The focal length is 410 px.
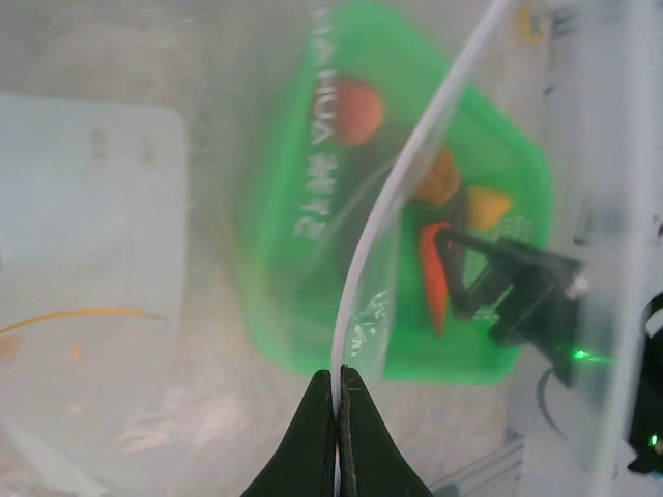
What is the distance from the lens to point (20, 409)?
255 mm

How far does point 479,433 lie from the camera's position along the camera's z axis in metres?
0.623

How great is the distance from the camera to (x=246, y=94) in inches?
12.99

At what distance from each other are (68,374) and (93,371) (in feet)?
0.049

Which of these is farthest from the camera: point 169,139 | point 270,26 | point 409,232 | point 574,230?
point 574,230

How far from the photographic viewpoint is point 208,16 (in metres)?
0.305

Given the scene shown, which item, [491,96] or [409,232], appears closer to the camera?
[409,232]

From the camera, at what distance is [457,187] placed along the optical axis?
47.0 cm

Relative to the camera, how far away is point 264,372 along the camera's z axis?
36.8 cm

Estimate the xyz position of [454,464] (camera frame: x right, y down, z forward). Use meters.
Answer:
(0.181, 0.313, 0.589)

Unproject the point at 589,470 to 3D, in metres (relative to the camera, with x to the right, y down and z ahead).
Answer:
(0.418, 0.354, 0.646)

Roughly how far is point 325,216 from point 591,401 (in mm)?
252

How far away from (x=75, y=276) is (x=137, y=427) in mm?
122

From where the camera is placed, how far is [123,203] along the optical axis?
282 millimetres

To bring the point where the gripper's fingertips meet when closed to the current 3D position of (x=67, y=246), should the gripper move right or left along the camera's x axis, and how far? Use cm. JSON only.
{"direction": "left", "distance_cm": 17.3}

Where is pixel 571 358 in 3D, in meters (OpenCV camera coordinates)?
(0.164, 0.074, 0.274)

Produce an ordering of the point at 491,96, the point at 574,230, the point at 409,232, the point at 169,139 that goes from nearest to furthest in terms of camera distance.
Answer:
the point at 169,139 < the point at 409,232 < the point at 491,96 < the point at 574,230

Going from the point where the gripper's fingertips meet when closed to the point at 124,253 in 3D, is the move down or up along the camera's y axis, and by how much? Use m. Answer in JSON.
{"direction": "up", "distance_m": 0.031}

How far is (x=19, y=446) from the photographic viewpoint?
0.844 ft

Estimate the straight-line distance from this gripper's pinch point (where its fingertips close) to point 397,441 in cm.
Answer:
45.9

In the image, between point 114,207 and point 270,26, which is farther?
point 270,26

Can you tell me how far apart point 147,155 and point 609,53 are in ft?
2.395

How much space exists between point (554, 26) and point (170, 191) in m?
0.725

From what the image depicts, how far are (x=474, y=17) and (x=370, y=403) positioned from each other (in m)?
0.574

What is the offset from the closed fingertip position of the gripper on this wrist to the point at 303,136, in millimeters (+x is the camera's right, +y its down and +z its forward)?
(-19, -106, 165)

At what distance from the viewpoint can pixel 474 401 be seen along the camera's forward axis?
607 millimetres

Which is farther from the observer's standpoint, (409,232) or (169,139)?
(409,232)
